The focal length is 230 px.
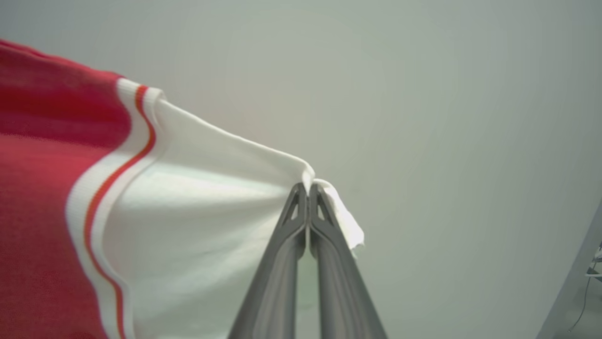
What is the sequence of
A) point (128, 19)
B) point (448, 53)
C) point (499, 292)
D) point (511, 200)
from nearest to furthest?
point (128, 19) → point (448, 53) → point (511, 200) → point (499, 292)

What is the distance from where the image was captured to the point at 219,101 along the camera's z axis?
20.0 centimetres

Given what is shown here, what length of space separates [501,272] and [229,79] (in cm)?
38.2

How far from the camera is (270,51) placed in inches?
7.82

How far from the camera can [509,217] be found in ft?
0.84

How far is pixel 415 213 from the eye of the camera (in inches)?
9.74

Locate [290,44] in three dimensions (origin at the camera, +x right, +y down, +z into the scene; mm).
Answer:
(-9, -108, 199)

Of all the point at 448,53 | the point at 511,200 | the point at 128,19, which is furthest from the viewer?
the point at 511,200

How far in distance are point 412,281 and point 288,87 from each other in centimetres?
25.8

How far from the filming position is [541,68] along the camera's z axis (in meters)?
0.22

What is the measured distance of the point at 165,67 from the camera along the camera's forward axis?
0.630ft

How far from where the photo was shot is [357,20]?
0.20 meters

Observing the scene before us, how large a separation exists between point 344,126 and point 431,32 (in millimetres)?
117

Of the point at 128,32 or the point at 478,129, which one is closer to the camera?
the point at 128,32

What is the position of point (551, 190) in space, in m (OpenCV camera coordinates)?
(0.284, 0.024, 0.249)

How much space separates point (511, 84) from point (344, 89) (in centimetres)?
17.3

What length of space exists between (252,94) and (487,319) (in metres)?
0.41

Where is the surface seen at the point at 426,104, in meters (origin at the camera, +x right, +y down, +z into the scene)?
(0.121, -0.062, 0.221)

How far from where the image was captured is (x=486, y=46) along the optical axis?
215 mm

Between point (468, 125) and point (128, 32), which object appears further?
point (468, 125)

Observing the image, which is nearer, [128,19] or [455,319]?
[128,19]

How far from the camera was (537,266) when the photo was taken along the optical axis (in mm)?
277

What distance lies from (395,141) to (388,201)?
6.2 cm
